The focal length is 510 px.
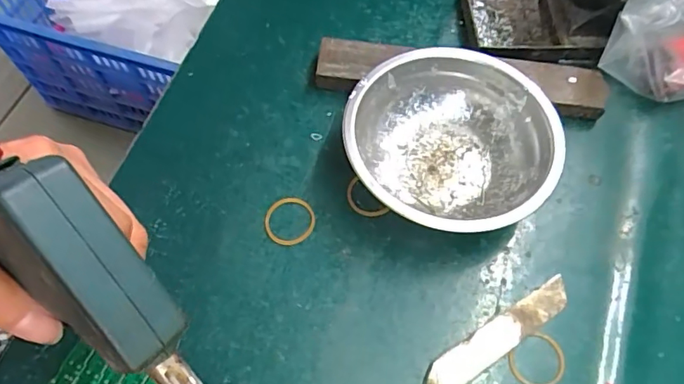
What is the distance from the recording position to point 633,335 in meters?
0.290

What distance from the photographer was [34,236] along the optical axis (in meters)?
0.168

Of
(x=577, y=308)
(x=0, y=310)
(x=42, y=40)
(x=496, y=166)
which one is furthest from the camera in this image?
(x=42, y=40)

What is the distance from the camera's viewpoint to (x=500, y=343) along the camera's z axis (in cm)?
28.4

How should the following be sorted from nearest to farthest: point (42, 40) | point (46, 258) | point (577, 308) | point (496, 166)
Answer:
point (46, 258) → point (577, 308) → point (496, 166) → point (42, 40)

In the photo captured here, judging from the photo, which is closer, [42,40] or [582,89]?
[582,89]

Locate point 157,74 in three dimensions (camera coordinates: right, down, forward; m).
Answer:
(-0.332, -0.211, 0.907)

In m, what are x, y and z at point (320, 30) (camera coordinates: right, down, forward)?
(-0.017, -0.124, 0.388)

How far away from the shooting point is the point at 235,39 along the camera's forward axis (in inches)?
14.96

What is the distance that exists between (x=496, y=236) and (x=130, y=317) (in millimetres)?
220

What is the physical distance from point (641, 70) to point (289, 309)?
29.1 centimetres

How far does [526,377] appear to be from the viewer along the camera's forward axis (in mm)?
278

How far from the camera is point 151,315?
7.26 inches

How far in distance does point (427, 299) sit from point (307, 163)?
0.116 m

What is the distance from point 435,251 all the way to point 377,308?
5.2 centimetres

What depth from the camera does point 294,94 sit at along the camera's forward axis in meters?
0.360

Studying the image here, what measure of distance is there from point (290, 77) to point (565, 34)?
20.4 centimetres

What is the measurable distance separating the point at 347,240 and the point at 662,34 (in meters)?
0.264

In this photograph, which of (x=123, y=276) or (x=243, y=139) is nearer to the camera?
(x=123, y=276)

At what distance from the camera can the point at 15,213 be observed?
165 mm

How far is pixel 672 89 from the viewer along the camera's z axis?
13.88 inches

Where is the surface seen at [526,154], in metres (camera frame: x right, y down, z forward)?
(0.116, -0.023, 0.318)
